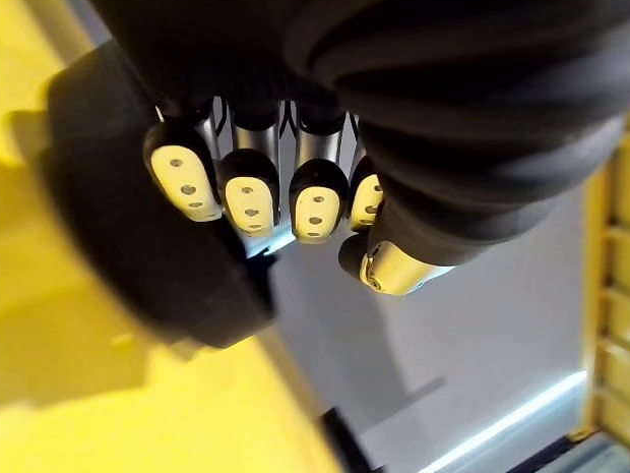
By my estimate, the housing at pixel (146, 247) is 4.8 in from the camera.
The point at (475, 225) lies at roughly 2.4 in from the camera.
From the lens, the point at (42, 439) is about 3.1 in away.
The point at (225, 184) has a depth from the camera of 4.0 in.
The Euclidean distance from the point at (475, 225) to the housing at pixel (146, 247) measures 4.6 in.
The point at (101, 52) is at a depth of 4.9 in.
Measured from the camera, the farther of the point at (209, 410) and the point at (193, 151) is the point at (209, 410).
